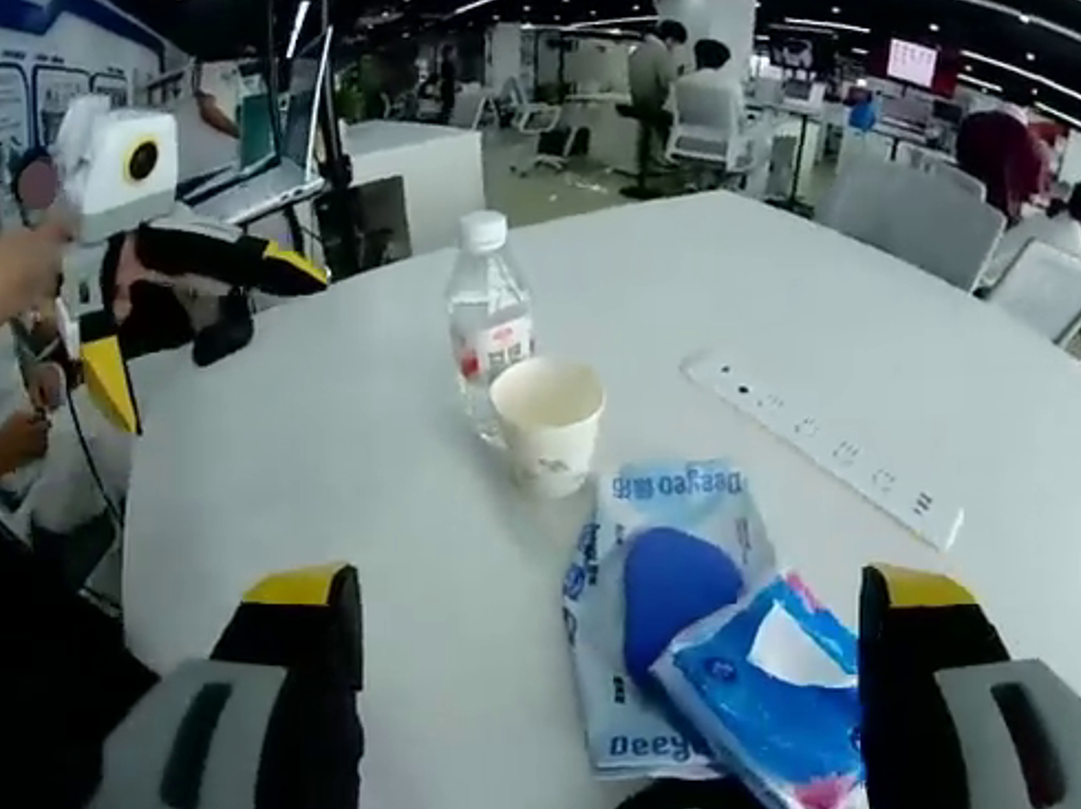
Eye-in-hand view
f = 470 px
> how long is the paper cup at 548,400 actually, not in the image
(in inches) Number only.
3.8
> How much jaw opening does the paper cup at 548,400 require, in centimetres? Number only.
6.4
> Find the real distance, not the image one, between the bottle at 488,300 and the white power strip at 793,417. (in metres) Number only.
0.288
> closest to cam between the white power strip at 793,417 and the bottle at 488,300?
bottle
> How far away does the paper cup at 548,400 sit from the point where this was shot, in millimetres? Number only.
296
